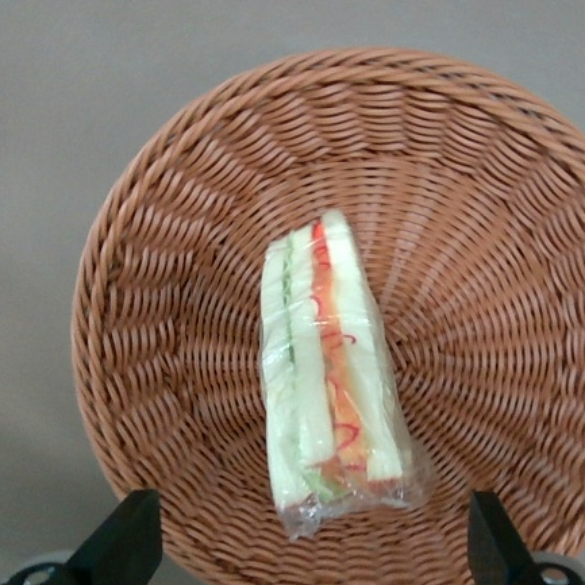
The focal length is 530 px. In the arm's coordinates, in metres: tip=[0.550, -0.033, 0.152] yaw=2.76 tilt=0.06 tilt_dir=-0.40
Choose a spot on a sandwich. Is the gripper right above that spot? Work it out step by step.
Sandwich: pixel (328, 380)
Going straight down, the gripper lands at: (327, 467)
Error right in the image ≈ -0.002 m
Error up in the image ≈ 0.025 m
Image right, in the arm's axes = (cos(yaw), sin(yaw)) = (cos(2.76), sin(2.76)) = (-0.928, 0.372)
Image up, in the arm's axes = (-sin(yaw), cos(yaw)) = (-0.372, -0.928)
Move = error right × image right + error up × image up = -0.002 × (-0.928, 0.372) + 0.025 × (-0.372, -0.928) = (-0.007, -0.024) m
Target = tip + move = (0.550, -0.033) + (-0.007, -0.024) = (0.543, -0.057) m
Distance to move = √((-0.007)² + (-0.024)²) = 0.025 m
Lined up (within 0.02 m)? 0.025 ≥ 0.02, so no
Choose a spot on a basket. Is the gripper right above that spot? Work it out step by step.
Basket: pixel (192, 203)
Going straight down, the gripper lands at: (327, 467)
Error right in the image ≈ -0.080 m
Error up in the image ≈ 0.099 m
Image right, in the arm's axes = (cos(yaw), sin(yaw)) = (cos(2.76), sin(2.76)) = (-0.928, 0.372)
Image up, in the arm's axes = (-sin(yaw), cos(yaw)) = (-0.372, -0.928)
Move = error right × image right + error up × image up = -0.080 × (-0.928, 0.372) + 0.099 × (-0.372, -0.928) = (0.037, -0.122) m
Target = tip + move = (0.550, -0.033) + (0.037, -0.122) = (0.587, -0.155) m
Distance to move = √(0.037² + (-0.122)²) = 0.127 m
Lined up (within 0.02 m)? 0.127 ≥ 0.02, so no
